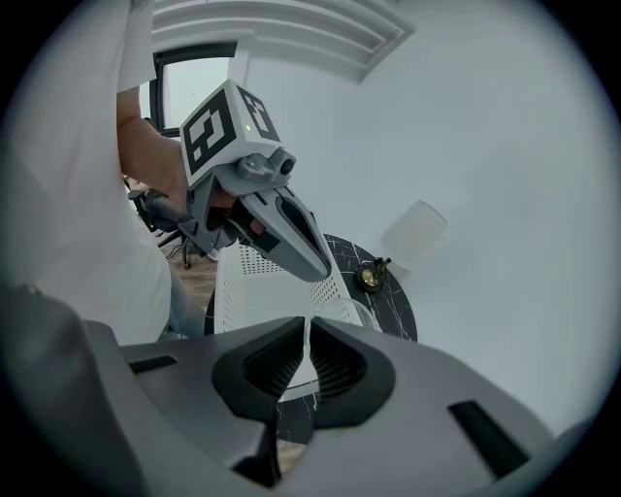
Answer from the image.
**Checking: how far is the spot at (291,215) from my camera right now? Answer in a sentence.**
It's about 0.158 metres away.

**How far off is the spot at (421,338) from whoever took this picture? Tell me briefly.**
Depth: 0.479 metres.

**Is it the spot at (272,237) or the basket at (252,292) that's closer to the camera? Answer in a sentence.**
The spot at (272,237) is closer.

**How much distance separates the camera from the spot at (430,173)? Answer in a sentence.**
The camera is 0.471 metres from the spot at (430,173).

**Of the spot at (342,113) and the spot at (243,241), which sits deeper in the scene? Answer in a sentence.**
It would be the spot at (342,113).

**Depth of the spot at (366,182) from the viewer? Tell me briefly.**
Close to 0.823 metres.

